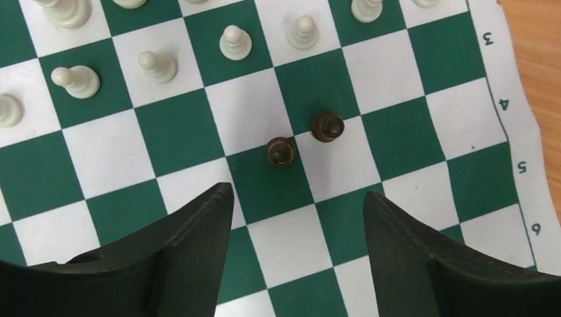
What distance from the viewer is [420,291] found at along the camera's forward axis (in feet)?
0.250

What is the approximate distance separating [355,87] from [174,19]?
0.324 ft

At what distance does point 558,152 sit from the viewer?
19.8cm

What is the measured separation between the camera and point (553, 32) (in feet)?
0.635

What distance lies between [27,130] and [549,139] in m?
0.278

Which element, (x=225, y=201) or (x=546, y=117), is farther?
(x=546, y=117)

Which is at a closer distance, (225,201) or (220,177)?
(225,201)

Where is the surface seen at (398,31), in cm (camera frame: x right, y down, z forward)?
(6.3, -6.7, 18.9)

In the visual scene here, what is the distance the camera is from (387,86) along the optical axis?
0.191 m

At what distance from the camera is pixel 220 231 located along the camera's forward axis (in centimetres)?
12.8

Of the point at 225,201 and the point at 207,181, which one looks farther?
the point at 207,181

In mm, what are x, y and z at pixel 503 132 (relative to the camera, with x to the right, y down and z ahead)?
(123, -14, 193)

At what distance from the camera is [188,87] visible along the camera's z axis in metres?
0.187

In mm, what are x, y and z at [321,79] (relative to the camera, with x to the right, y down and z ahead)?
(22, -42, 189)

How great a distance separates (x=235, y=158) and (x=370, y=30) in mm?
98

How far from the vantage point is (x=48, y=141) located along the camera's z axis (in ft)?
0.611

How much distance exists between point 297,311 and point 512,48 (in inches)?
7.30

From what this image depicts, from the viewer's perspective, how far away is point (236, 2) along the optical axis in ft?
0.608

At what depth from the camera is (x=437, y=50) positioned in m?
0.190

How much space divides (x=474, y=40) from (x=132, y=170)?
0.634 feet

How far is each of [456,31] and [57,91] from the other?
0.684 ft
